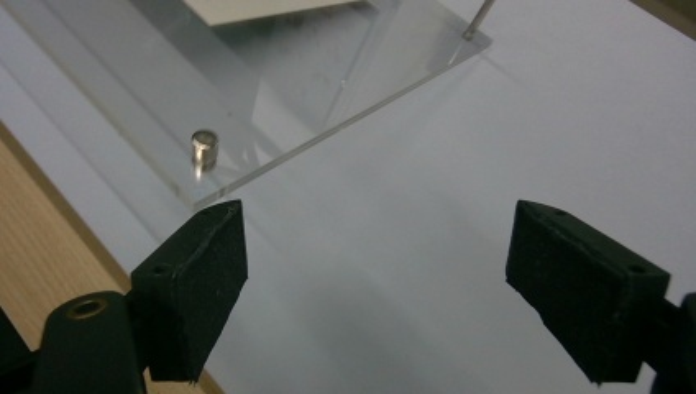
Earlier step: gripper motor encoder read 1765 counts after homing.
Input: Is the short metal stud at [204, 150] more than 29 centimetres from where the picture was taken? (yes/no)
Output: No.
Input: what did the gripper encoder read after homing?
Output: 1765 counts
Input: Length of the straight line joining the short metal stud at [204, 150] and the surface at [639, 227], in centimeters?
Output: 23 centimetres.
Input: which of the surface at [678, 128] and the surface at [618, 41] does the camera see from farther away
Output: The surface at [618, 41].
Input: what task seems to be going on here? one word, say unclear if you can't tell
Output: unclear
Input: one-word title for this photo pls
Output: Gripper
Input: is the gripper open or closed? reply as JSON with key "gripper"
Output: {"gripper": "open"}
